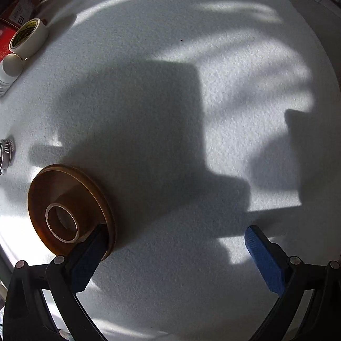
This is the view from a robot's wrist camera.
> What's the distance from my viewpoint to the amber tape roll near 72,207? (Unit: cm) Return JSON.
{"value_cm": 10.3}
> Please report the distance between the lens and the spot at 301,163. (Unit: cm) Return JSON.
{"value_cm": 10.1}
> Of the spot at 210,135 and the spot at 172,299, which sits deeper in the scene? Return JSON.
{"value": "spot at 172,299"}
> What's the depth to the spot at 208,230? (Unit: cm) Return JSON.
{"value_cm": 11.2}
> depth of the spot at 108,153
(Unit: cm) Return JSON.
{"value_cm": 10.8}
> Tell me the distance from the camera to the spot at 228,202. (Unit: cm) Return JSON.
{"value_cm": 10.8}
